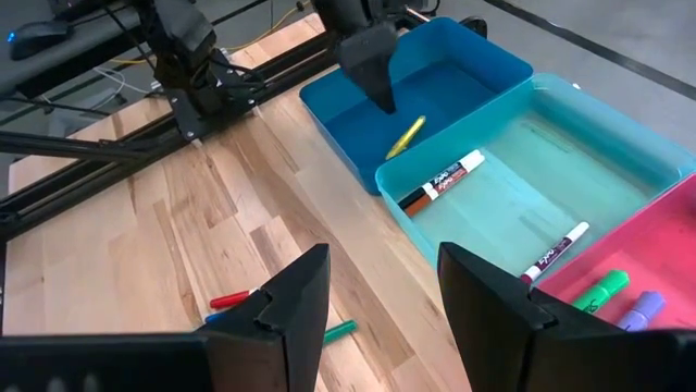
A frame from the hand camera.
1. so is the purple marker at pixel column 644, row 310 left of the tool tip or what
nope
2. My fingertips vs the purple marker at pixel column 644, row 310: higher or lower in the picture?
The fingertips are higher in the picture.
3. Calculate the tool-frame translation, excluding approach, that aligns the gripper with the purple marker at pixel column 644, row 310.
Go 0.242 m right and 0.143 m down.
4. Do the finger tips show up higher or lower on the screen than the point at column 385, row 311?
In the image, the finger tips appear higher than the point at column 385, row 311.
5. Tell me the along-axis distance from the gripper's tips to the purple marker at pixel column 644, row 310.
Around 0.154 m forward.
